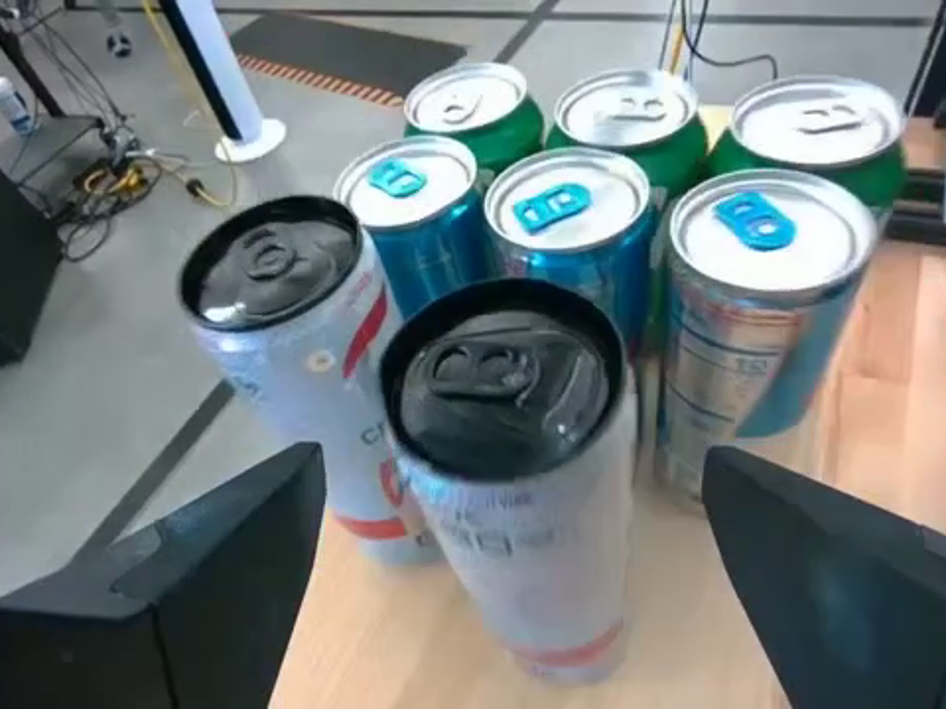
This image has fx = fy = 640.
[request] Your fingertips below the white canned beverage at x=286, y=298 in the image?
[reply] Yes
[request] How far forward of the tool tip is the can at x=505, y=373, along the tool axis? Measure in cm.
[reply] 3.7 centimetres
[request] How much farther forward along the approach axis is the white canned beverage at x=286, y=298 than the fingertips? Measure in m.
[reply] 0.067 metres
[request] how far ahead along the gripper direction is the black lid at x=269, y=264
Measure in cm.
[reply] 7.9 centimetres
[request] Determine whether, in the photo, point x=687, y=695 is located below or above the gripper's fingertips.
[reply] Below
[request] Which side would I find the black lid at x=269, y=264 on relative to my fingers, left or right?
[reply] Left
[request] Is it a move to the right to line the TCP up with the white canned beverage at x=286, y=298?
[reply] No
